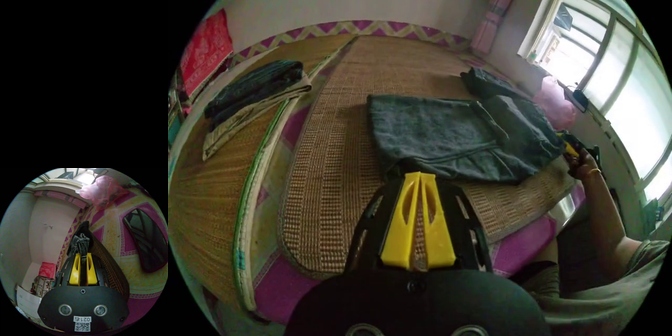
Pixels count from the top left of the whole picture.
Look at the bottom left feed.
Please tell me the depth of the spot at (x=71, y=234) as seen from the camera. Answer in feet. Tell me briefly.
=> I'd estimate 6.2 ft.
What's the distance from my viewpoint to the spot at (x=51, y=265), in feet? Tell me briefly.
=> It's 8.6 ft away.
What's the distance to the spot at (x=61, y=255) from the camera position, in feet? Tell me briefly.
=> The camera is 8.0 ft from the spot at (x=61, y=255).
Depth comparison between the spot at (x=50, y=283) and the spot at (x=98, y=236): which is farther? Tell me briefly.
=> The spot at (x=50, y=283) is the farther one.
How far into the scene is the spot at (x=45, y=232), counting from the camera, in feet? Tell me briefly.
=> Roughly 5.3 ft from the viewpoint.
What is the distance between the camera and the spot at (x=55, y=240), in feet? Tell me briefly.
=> That's 6.4 ft.
